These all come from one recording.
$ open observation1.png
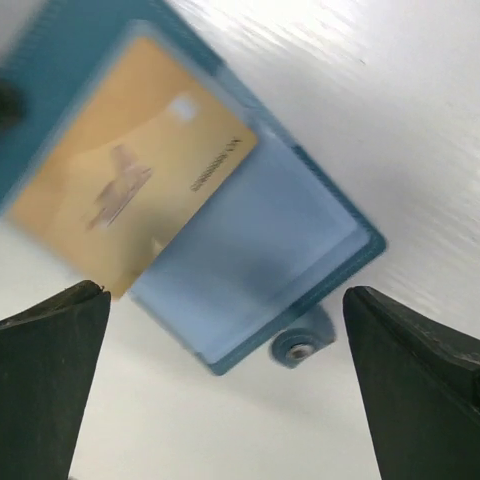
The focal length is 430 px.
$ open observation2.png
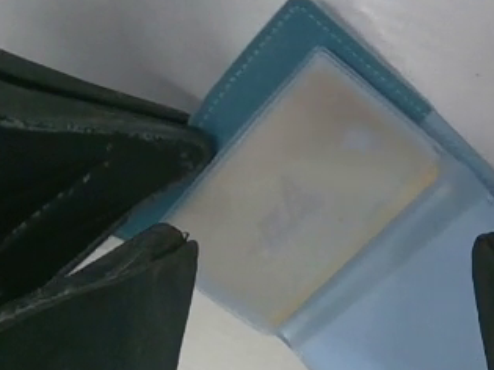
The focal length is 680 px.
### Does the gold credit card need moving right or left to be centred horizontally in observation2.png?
Left.

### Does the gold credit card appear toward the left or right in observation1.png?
Left.

